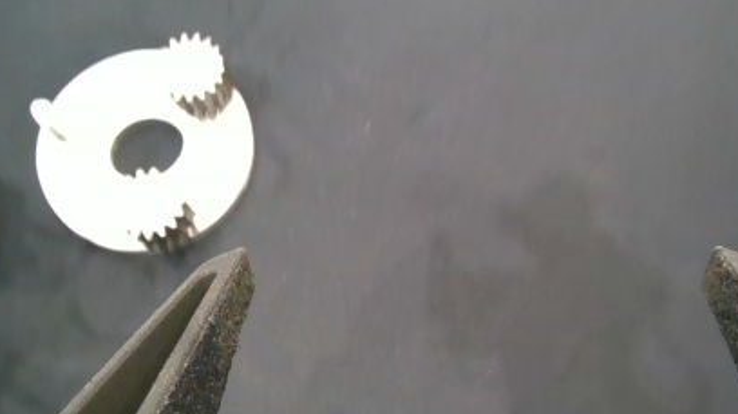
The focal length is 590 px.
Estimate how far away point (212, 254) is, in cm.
37.3
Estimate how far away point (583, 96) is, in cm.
40.5
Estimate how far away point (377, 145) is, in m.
0.393
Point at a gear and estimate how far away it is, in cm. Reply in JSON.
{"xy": [201, 82], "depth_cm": 36.4}
